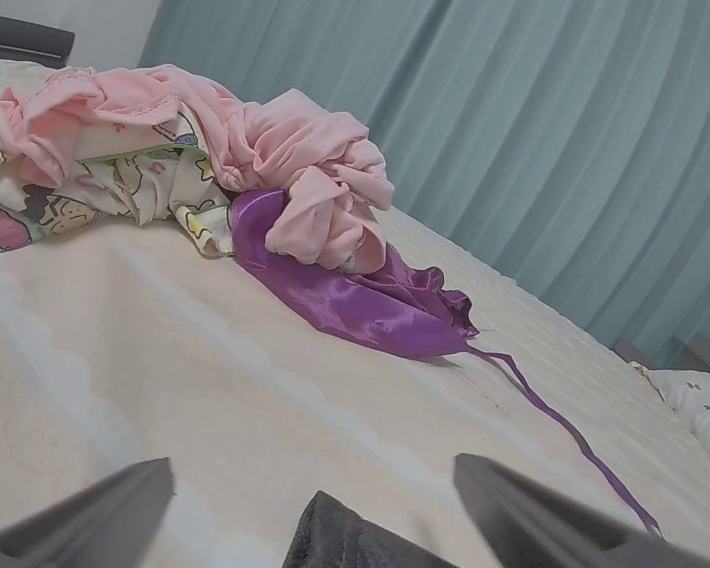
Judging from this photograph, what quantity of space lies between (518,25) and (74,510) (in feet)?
5.163

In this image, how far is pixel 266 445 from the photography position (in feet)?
0.368

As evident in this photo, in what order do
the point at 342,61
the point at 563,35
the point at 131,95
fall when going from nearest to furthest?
the point at 131,95 → the point at 563,35 → the point at 342,61

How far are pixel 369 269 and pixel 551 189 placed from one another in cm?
117.2

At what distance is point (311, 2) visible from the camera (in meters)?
1.230

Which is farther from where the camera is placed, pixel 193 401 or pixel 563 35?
pixel 563 35

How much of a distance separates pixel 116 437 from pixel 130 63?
247.9cm

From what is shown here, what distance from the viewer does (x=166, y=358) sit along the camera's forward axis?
12.1 cm

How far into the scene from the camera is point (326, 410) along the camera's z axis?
14.5 centimetres

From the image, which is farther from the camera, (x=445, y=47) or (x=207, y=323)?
(x=445, y=47)

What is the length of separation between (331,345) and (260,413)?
7.4 centimetres

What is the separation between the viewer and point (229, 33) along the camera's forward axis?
138.6 centimetres

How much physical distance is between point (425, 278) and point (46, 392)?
11.19 inches

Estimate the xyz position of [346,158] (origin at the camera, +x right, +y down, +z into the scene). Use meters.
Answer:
(-0.005, -0.086, 0.229)

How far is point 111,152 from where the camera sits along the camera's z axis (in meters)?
0.160

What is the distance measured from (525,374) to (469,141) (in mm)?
1109

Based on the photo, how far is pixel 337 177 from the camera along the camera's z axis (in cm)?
22.6

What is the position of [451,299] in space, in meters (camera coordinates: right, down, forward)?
(0.084, 0.013, 0.297)

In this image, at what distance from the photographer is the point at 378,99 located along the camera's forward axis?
124.3cm

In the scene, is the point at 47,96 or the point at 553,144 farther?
the point at 553,144

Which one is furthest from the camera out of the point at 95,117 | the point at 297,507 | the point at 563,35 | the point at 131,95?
the point at 563,35

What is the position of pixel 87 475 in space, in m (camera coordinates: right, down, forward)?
(-0.071, 0.052, 0.068)

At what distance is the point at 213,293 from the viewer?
17.9 centimetres
